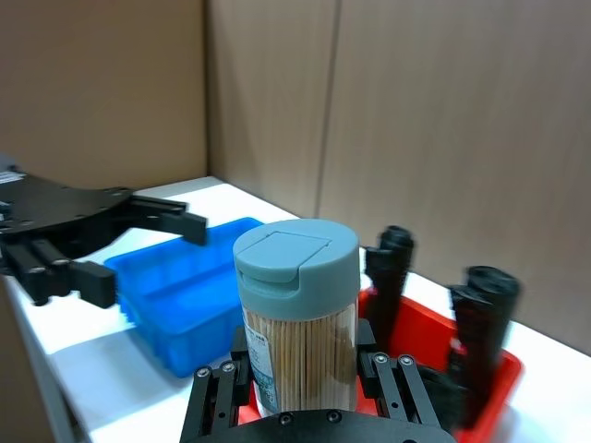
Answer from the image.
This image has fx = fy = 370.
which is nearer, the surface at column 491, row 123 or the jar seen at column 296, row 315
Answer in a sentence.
Looking at the surface at column 491, row 123 and the jar seen at column 296, row 315, the camera sits closer to the jar seen at column 296, row 315.
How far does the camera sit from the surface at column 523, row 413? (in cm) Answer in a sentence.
From where the picture was taken, the surface at column 523, row 413 is about 38.5 centimetres away.
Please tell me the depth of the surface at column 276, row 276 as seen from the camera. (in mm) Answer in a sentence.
The range from the camera to the surface at column 276, row 276 is 116 millimetres.
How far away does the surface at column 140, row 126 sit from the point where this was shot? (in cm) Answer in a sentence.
The camera is separated from the surface at column 140, row 126 by 80.0 centimetres.
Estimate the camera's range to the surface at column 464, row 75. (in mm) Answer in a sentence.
Measured from the camera, the surface at column 464, row 75 is 493 millimetres away.
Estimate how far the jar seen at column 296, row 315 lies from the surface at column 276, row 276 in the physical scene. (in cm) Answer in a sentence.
The Euclidean distance from the surface at column 276, row 276 to the jar seen at column 296, row 315 measures 1.5 centimetres.
